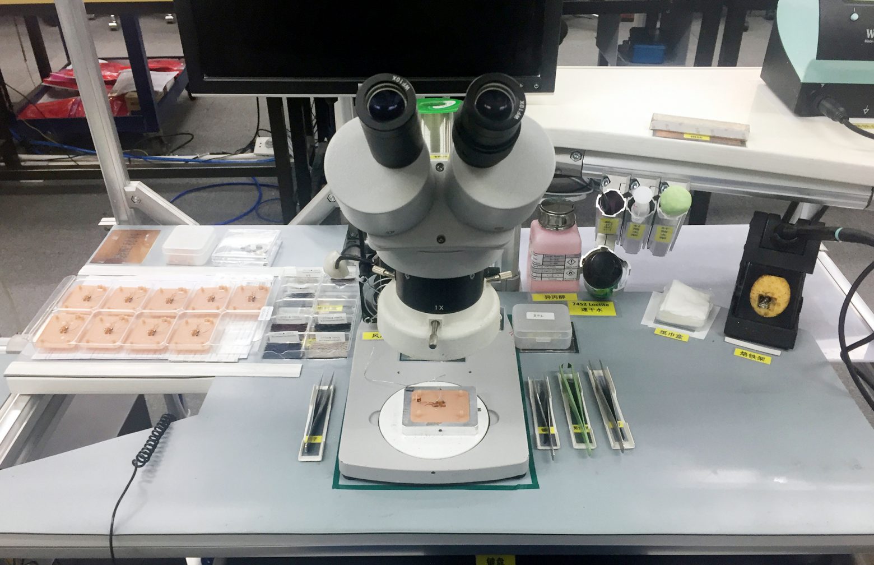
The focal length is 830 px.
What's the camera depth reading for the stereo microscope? approximately 76.3 cm
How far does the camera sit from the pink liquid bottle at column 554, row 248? approximately 102.6 cm
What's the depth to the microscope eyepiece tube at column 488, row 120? approximately 63.0 cm
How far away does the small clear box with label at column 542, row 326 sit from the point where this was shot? approximately 98.0 cm
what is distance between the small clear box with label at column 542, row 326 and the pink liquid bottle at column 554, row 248 approximately 10.7 cm
